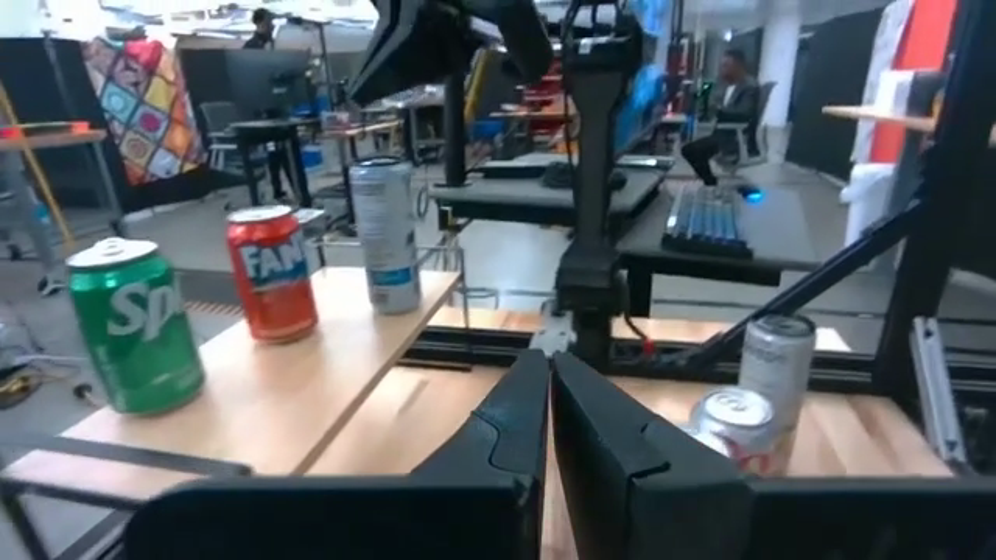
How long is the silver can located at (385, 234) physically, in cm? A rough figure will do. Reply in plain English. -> Physically, the silver can located at (385, 234) is about 16 cm in length.
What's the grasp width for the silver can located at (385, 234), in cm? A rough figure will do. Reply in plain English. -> The estimated width of the silver can located at (385, 234) is 6 cm.
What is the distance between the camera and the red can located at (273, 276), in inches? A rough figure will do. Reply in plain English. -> The red can located at (273, 276) sits 18 in from the camera.
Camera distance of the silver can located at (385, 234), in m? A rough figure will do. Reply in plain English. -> The estimated depth of the silver can located at (385, 234) from the camera is 0.50 m.
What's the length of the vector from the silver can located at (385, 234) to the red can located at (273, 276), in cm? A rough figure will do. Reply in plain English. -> As the crow flies, the silver can located at (385, 234) to the red can located at (273, 276) is 11 cm.
